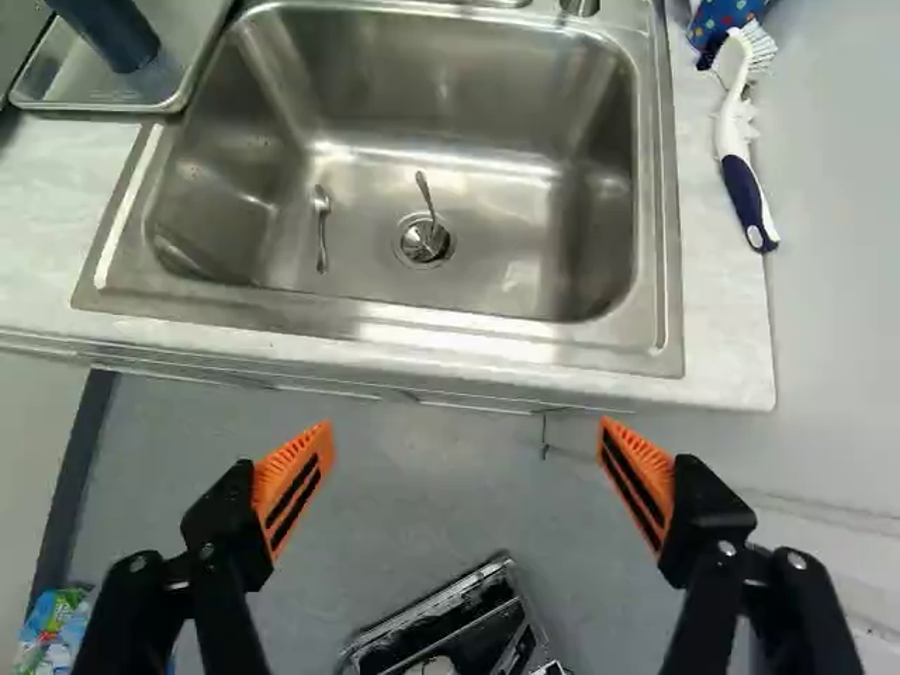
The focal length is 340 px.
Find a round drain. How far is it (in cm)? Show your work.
Position in the image: (423, 245)
Edge pixels: (395, 240), (454, 240)
Apparent span = 454 - 395 = 59 px
Real span: about 10.3 cm
Distance from the camera = focal length * real span / apparent span = 340 * 10.3 / 59 = 59.4 cm
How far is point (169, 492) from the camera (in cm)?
103.8
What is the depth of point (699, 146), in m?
0.389
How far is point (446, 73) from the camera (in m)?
0.499
